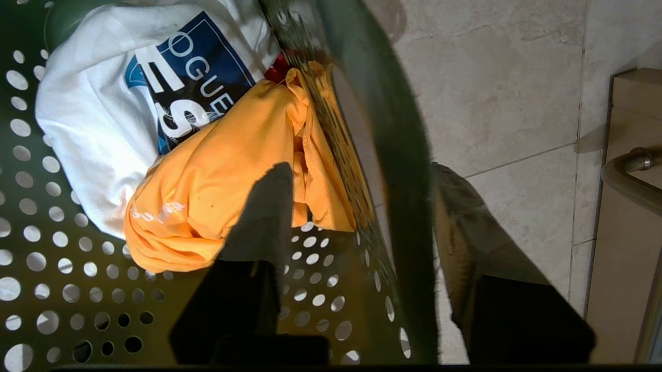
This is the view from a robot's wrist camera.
<question>From where this photo was taken, how far away is the handle located at x=631, y=165? Use a full sentence.</question>
<answer>Looking through the camera, the handle located at x=631, y=165 is about 441 mm away.</answer>
<question>Which is more close to camera, the surface at x=547, y=257 or the surface at x=405, y=28? Use a full sentence.</question>
<answer>From the camera's viewpoint, the closer of the surface at x=547, y=257 and the surface at x=405, y=28 is the surface at x=405, y=28.</answer>
<question>Depth estimate for the surface at x=525, y=220, please. Use a full sentence.</question>
<answer>The camera sees the surface at x=525, y=220 at a depth of 566 mm.</answer>
